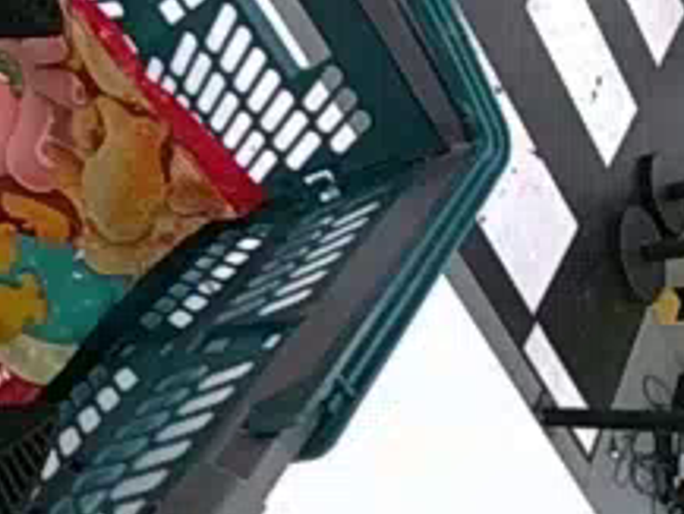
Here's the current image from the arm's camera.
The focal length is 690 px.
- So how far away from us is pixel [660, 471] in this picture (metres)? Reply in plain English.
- Looking through the camera, pixel [660, 471] is about 2.201m away.
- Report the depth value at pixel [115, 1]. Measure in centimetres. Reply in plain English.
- In this image, the depth of pixel [115, 1] is roughly 25.9cm.
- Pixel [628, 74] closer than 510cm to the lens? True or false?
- true
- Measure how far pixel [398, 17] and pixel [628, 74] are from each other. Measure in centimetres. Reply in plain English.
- The 3D distance between pixel [398, 17] and pixel [628, 74] comes to 261.5cm.
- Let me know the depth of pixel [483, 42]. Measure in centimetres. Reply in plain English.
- From where the picture was taken, pixel [483, 42] is about 189.0cm away.
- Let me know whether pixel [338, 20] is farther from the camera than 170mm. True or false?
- true
